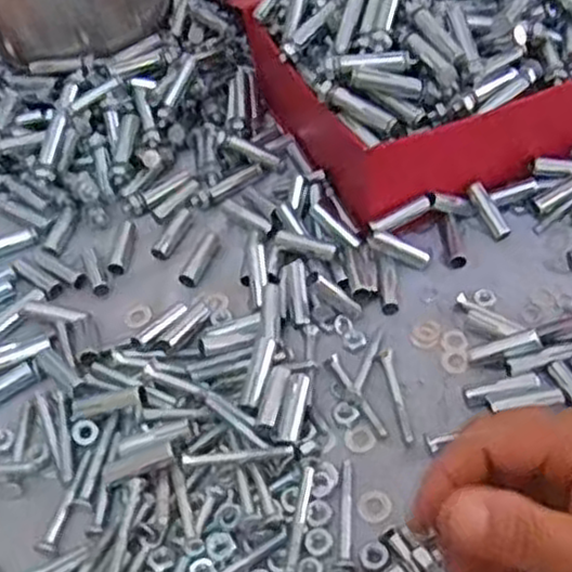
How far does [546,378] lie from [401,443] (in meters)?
0.09

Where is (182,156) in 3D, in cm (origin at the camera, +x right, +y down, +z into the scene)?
(-7.5, -9.4, 57.5)

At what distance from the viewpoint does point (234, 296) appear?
1.592ft

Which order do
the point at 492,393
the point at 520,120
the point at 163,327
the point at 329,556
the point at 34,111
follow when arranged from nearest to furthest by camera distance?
the point at 329,556
the point at 492,393
the point at 163,327
the point at 520,120
the point at 34,111

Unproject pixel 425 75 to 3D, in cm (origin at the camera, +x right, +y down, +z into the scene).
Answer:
(8.4, -12.7, 46.5)

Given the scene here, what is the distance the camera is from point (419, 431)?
0.41 meters

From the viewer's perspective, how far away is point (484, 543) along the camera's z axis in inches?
10.37

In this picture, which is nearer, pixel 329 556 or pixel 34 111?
pixel 329 556

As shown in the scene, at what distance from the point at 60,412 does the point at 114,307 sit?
80mm

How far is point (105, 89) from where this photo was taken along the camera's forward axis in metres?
0.58

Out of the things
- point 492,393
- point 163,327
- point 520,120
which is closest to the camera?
point 492,393

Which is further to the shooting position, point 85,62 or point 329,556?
point 85,62

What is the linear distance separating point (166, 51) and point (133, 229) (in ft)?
0.53

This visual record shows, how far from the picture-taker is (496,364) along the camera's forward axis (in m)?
0.42

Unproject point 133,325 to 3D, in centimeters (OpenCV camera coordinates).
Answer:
(-9.1, 2.3, 48.1)

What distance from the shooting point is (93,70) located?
601mm

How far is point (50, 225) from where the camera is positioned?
21.21 inches

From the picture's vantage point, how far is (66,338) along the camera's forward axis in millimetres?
466

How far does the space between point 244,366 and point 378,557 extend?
4.76 inches

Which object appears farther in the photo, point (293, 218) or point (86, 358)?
point (293, 218)

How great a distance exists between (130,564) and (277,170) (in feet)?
0.93

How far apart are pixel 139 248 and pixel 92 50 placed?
0.19m

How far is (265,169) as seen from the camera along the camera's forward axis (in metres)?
0.56
